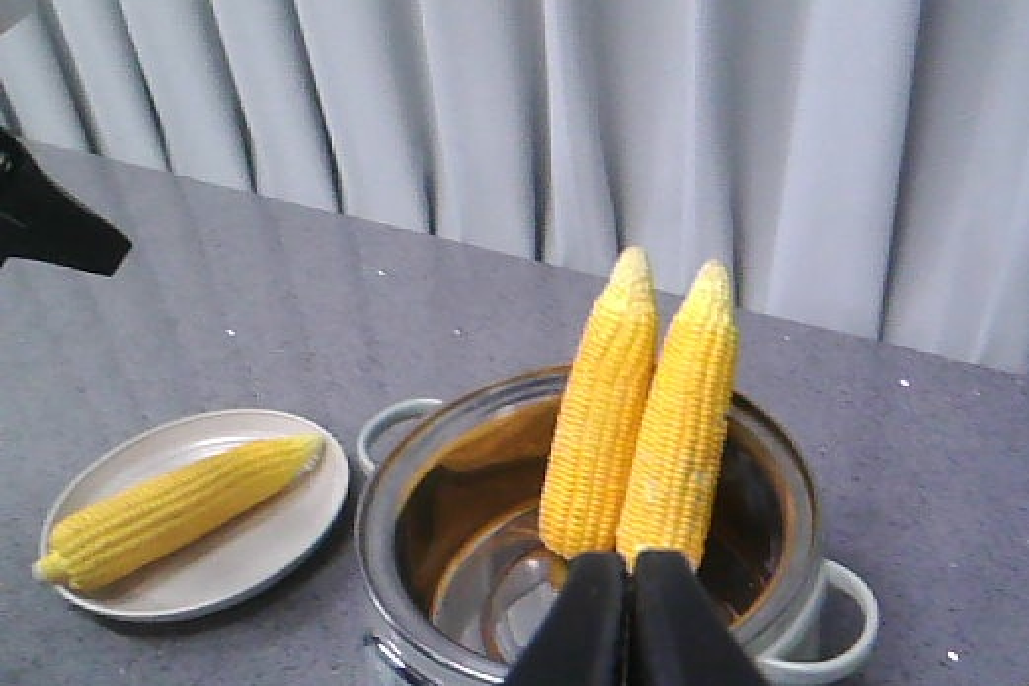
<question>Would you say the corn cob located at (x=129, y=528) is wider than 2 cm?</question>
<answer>Yes.</answer>
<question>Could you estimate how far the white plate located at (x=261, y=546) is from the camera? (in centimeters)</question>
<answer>65 cm.</answer>
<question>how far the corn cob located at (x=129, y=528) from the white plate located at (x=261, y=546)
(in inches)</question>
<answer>3 in.</answer>
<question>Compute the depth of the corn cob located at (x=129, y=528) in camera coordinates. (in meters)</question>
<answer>0.62 m.</answer>
